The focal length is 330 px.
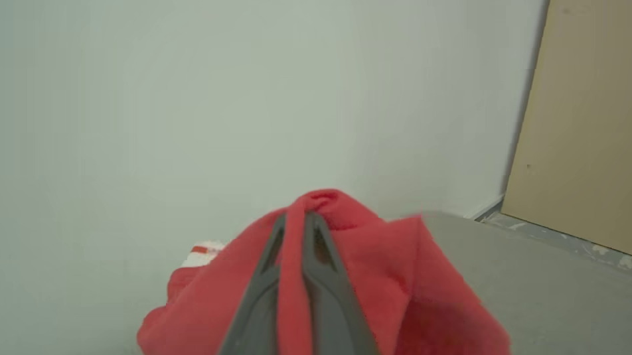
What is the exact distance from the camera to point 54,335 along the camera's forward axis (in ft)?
1.142

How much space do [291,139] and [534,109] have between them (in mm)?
984

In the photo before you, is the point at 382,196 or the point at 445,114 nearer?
the point at 382,196

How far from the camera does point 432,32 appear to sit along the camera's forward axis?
78.3 centimetres

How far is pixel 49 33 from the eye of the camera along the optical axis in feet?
1.046

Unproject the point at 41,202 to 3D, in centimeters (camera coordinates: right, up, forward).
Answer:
(-30.5, -2.6, 32.8)

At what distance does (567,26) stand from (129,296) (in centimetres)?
133.9

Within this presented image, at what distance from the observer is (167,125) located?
414mm

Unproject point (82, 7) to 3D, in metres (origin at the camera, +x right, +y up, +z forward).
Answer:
(-0.247, 0.182, 0.336)

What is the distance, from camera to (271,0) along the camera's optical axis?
489mm

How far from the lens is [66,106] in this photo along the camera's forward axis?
13.22 inches

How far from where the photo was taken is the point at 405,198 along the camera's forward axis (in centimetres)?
83.0

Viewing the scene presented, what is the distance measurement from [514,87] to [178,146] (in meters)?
1.133

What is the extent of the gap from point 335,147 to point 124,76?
1.234 ft

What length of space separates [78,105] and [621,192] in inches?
54.51

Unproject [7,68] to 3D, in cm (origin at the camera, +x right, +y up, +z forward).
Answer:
(-30.4, 11.0, 29.8)

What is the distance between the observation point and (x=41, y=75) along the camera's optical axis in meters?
0.318

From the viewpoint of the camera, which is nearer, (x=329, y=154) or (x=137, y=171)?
(x=137, y=171)

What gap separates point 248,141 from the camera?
50.0 centimetres

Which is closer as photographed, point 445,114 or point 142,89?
point 142,89

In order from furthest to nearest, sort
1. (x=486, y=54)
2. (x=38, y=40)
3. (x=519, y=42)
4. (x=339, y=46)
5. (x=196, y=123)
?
(x=519, y=42) > (x=486, y=54) > (x=339, y=46) > (x=196, y=123) > (x=38, y=40)

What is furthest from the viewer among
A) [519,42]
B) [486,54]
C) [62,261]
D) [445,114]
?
[519,42]

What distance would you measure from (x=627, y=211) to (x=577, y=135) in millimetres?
279
